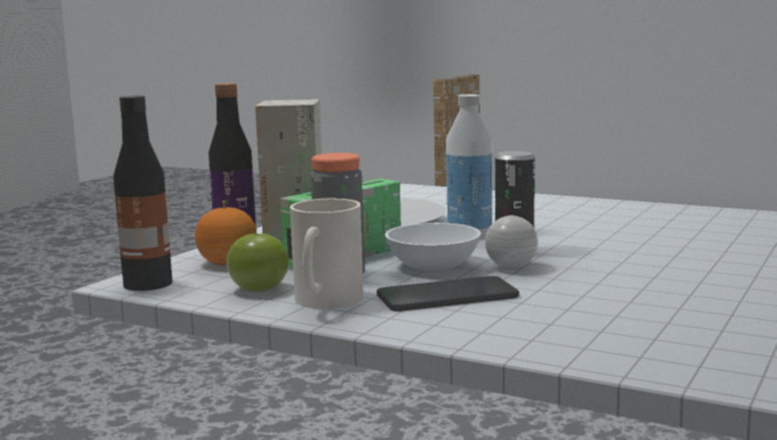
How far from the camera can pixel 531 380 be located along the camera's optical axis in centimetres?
84.5

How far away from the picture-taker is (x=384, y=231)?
1268mm

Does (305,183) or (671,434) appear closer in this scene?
(305,183)

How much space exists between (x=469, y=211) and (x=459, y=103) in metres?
0.154

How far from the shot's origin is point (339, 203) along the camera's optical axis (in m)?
1.082

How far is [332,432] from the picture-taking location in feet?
8.413

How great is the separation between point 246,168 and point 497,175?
0.345 m

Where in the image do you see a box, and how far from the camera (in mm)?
(285, 154), 1238 mm

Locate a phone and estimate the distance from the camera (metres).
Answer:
(446, 293), 1.049 metres

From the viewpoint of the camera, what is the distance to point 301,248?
1.028m

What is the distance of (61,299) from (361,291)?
311.6 centimetres

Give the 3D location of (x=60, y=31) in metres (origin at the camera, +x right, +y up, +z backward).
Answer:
(-2.186, 1.253, -6.181)

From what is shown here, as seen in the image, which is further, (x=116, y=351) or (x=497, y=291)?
(x=116, y=351)

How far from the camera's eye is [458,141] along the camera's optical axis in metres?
1.303

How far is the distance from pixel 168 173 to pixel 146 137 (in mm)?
6015

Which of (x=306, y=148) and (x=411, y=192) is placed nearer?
(x=306, y=148)

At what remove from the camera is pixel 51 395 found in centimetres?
286.9

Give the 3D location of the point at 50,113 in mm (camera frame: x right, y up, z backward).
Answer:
(-2223, 703, -6114)

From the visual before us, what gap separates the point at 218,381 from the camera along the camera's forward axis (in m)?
2.942
